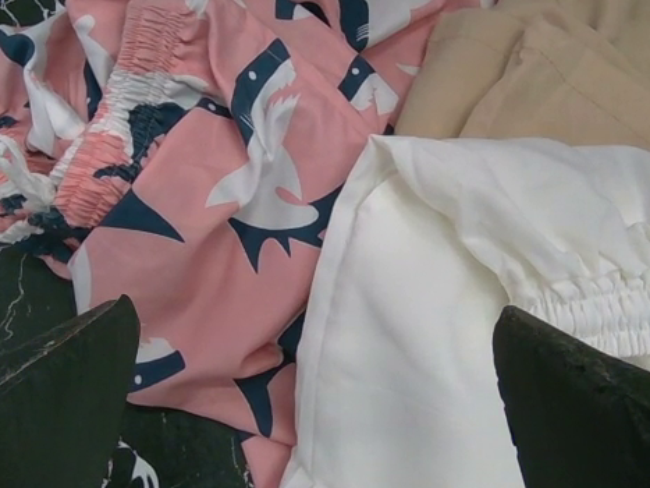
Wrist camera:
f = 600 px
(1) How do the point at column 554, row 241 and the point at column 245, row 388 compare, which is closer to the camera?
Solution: the point at column 554, row 241
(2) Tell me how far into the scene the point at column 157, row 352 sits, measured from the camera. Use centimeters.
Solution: 30.0cm
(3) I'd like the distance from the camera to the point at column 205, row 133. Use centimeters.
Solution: 29.8cm
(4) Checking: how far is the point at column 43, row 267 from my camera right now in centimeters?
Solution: 33.4cm
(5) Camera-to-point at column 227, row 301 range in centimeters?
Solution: 30.6cm
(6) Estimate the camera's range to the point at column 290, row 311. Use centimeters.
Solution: 30.3cm
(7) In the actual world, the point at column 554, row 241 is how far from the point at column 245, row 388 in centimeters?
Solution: 17.1cm
